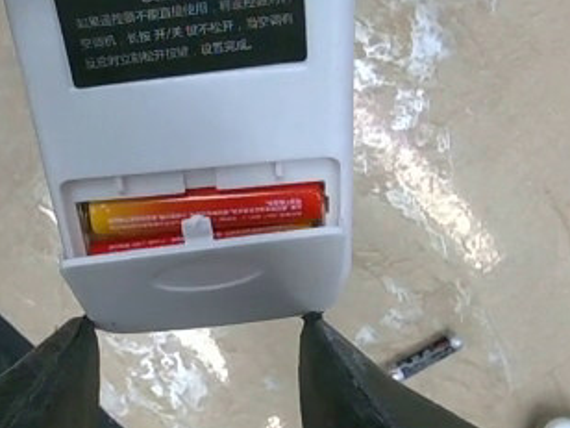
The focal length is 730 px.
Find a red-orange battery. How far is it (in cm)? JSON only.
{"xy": [287, 204], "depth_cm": 12.5}
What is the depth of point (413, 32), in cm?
33.8
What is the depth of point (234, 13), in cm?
10.9
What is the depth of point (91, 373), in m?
0.135
